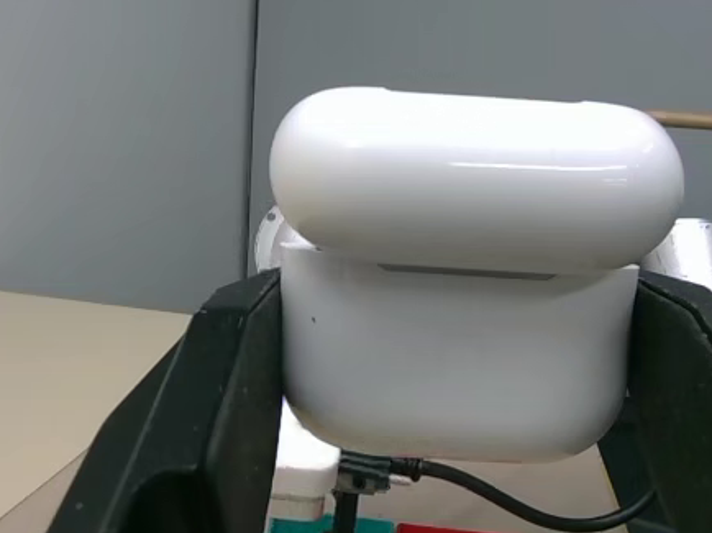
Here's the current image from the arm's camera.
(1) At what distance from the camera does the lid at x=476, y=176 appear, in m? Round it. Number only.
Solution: 0.07
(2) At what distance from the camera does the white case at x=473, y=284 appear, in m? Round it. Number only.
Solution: 0.09
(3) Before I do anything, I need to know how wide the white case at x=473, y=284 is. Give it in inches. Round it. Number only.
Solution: 2
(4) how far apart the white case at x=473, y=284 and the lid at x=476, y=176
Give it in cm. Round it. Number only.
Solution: 2
